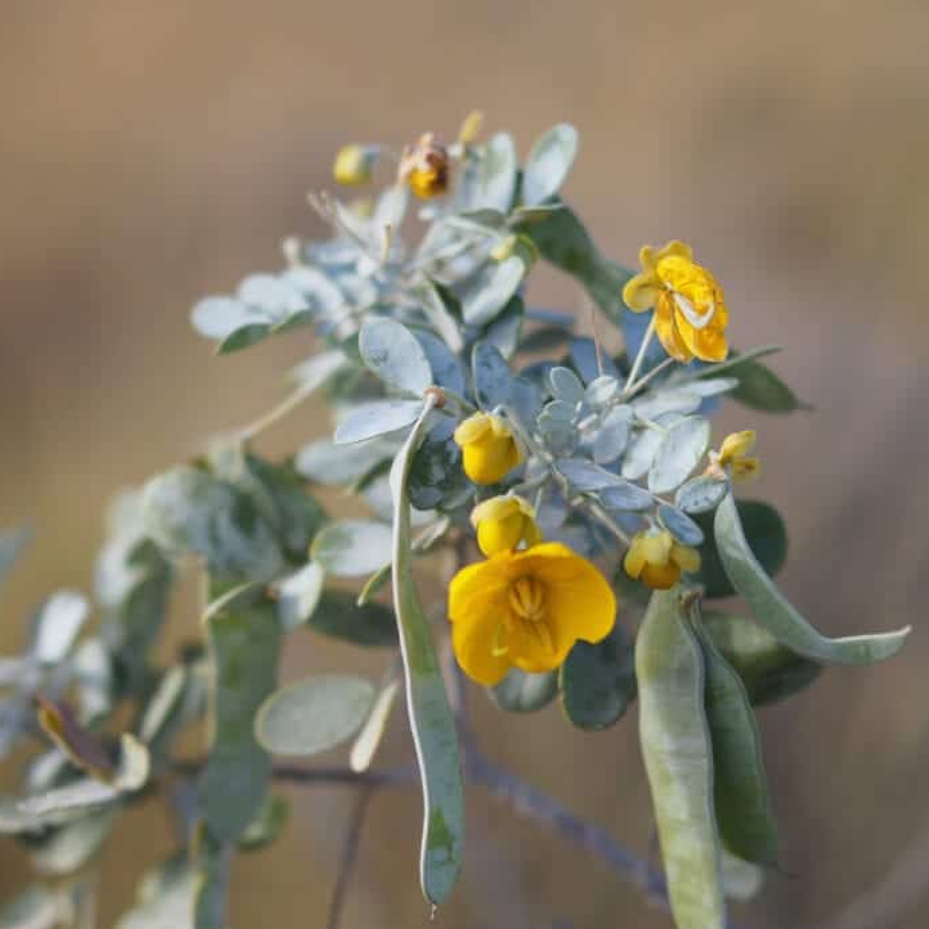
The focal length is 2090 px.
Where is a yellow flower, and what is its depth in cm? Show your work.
Position in the image: (525, 611)
Edges: (451, 635), (608, 584)
Span in pixels = sqrt((608 - 451)^2 + (635 - 584)^2) = 165 px
Actual span: about 2.6 cm
Distance = focal length * actual span / span in pixels = 2090 * 2.6 / 165 = 32.9 cm
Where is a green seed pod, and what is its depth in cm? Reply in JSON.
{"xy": [679, 769], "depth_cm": 33.5}
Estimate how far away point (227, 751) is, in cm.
42.6
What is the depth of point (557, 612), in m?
0.331
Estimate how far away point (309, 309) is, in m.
0.397
